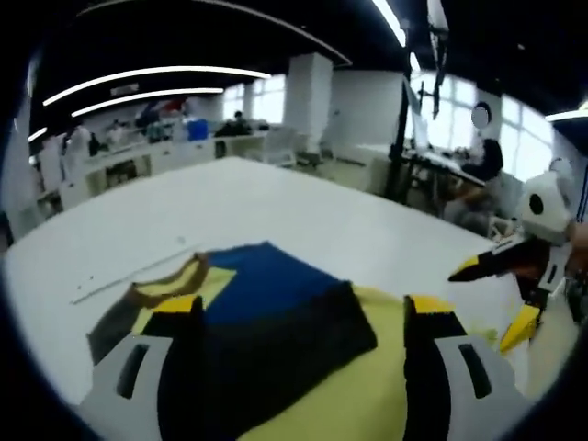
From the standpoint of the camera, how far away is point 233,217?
1.251 feet

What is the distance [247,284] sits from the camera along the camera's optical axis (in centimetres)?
22.2

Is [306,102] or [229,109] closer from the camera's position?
[306,102]

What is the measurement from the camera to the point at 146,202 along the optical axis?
0.42 meters

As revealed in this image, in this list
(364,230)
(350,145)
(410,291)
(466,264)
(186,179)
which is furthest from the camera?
(350,145)

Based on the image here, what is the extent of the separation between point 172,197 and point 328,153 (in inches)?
124.73

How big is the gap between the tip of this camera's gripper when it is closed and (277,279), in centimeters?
11.5

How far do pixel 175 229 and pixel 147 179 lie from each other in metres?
0.49

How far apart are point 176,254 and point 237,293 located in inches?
5.32

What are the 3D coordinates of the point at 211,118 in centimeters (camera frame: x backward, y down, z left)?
(-502.7, -300.9, 276.4)

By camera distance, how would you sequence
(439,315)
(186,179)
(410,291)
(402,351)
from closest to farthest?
(439,315)
(402,351)
(410,291)
(186,179)

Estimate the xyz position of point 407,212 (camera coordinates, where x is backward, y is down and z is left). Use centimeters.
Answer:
(-45.7, -0.8, -27.6)

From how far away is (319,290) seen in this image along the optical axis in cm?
21.8

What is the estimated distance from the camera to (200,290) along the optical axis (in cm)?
20.2

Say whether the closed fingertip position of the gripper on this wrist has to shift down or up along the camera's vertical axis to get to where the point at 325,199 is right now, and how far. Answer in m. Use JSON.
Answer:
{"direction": "up", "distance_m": 0.091}

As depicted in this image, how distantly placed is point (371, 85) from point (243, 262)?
4879 millimetres

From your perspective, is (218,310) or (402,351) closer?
(402,351)

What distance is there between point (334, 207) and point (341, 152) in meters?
4.44

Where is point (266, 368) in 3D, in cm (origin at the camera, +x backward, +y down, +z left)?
(-13.0, 13.4, 3.0)

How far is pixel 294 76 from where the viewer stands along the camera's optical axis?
3.71m

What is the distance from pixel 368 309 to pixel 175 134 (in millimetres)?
2919

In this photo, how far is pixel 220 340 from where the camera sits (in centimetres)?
14.9

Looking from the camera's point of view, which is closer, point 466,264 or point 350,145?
point 466,264

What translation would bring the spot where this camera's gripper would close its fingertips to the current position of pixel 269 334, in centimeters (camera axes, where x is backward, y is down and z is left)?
(-3.8, 6.5, 2.8)

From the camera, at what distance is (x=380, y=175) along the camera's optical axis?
69.26 inches

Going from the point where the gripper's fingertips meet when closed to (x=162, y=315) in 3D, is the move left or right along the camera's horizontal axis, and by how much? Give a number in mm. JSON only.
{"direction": "left", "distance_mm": 67}

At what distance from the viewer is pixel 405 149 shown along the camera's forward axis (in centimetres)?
64.0
